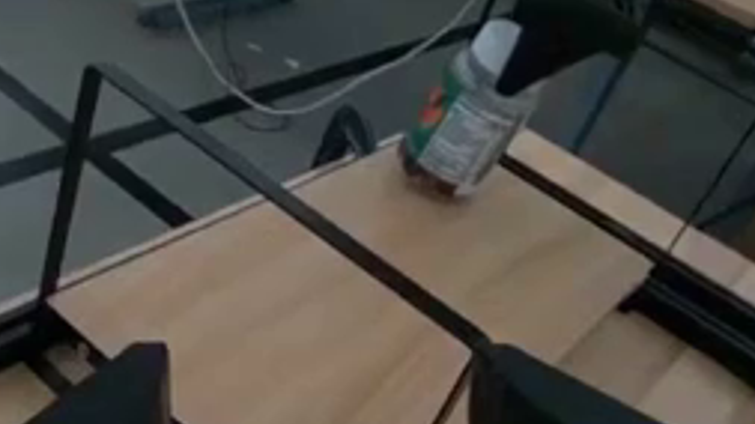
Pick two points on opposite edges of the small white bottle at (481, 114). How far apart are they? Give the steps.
True size ~ 5.7 cm
Endpoints: (441, 85), (511, 135)
Size in the image = sqrt((511 - 441)**2 + (135 - 85)**2) = 86 px
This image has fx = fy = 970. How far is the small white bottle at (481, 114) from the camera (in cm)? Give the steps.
Depth = focal length * true size / size in the image = 970 * 5.7 / 86 = 64.3 cm
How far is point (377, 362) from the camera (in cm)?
51.7
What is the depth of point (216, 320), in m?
0.51
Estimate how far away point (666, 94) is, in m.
3.70
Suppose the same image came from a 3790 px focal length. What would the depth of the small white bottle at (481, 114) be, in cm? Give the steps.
Depth = focal length * true size / size in the image = 3790 * 5.7 / 86 = 251.2 cm
